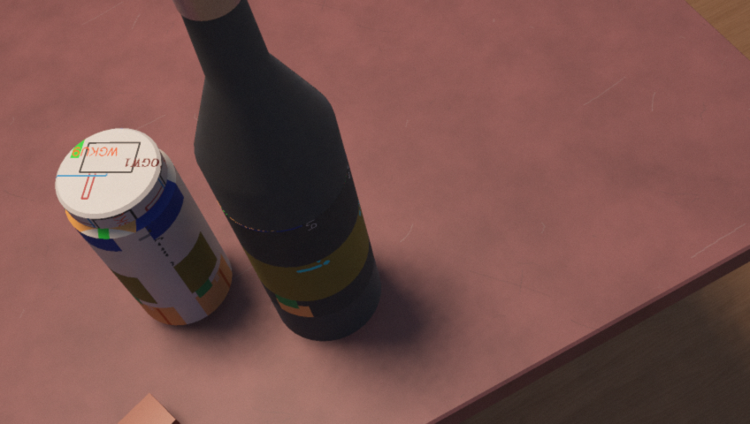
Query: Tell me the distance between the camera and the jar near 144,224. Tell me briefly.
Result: Close to 48.9cm.
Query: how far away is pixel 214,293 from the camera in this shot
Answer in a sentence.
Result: It's roughly 58.3cm from the lens.
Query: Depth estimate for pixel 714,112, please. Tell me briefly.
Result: Estimated at 63.4cm.
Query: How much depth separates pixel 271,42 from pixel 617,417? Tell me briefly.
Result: Roughly 40.1cm farther from the camera.
